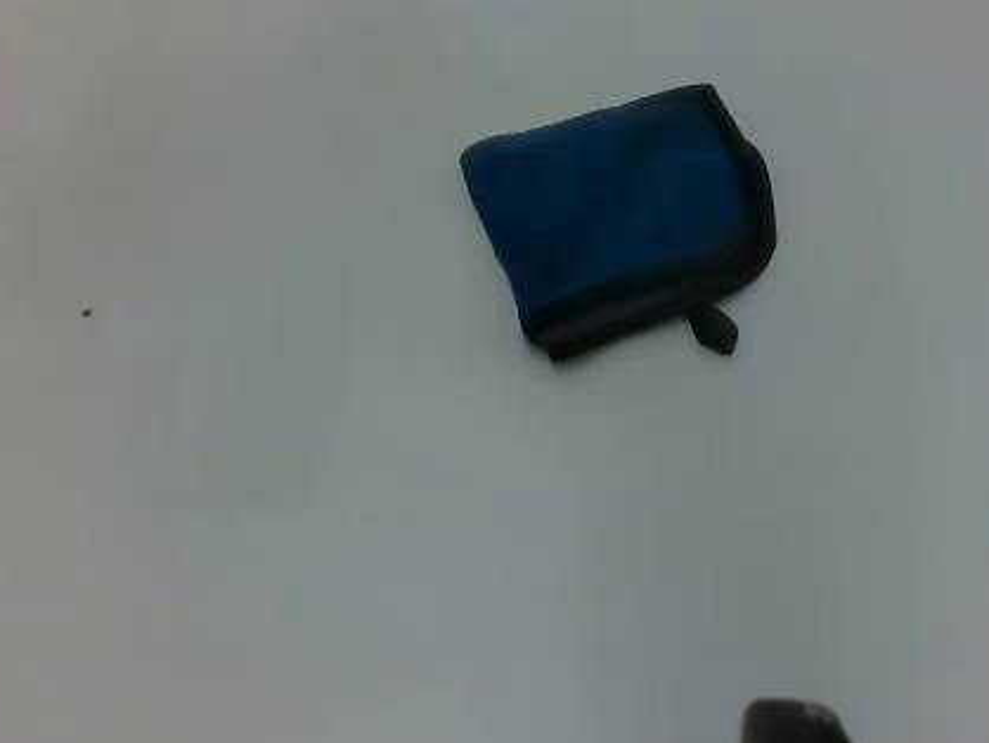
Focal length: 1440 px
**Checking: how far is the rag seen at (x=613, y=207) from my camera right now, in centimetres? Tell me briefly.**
The camera sees the rag seen at (x=613, y=207) at a depth of 57 centimetres.

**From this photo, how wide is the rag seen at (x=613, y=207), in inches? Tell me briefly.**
The rag seen at (x=613, y=207) measures 4 inches across.

